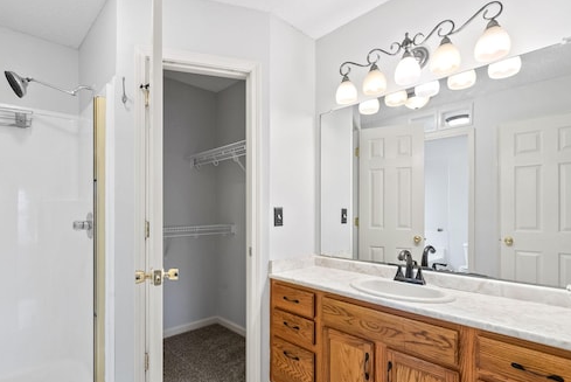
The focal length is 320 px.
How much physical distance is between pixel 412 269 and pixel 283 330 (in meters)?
0.89

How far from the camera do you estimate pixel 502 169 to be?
5.54 feet

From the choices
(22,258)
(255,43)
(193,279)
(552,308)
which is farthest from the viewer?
(193,279)

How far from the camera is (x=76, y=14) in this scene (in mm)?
1968

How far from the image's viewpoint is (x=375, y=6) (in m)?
2.25

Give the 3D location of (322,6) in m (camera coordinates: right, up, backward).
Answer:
(0.24, 1.22, -2.23)

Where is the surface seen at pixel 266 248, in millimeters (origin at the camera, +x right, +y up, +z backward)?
(-135, -396, -2173)

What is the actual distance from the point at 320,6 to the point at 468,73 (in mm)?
1035

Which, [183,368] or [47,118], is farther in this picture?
[183,368]

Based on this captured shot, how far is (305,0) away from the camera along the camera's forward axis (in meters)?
2.16

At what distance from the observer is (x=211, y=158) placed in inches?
124

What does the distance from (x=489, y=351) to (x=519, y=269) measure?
0.57 meters

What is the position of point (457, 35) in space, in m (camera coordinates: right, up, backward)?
(0.94, 0.85, -1.90)

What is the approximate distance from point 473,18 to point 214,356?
2.93 m

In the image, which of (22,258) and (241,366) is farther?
(241,366)

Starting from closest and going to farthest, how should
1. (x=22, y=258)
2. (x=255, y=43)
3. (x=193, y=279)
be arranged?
(x=22, y=258) → (x=255, y=43) → (x=193, y=279)

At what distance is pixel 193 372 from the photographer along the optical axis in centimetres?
237

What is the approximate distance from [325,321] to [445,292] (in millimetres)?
648

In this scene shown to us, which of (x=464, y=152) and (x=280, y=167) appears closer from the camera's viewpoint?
(x=464, y=152)

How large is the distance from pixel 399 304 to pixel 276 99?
1533 mm

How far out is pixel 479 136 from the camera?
5.86 ft

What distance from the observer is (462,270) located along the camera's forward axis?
5.83 ft

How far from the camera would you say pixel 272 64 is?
229 centimetres
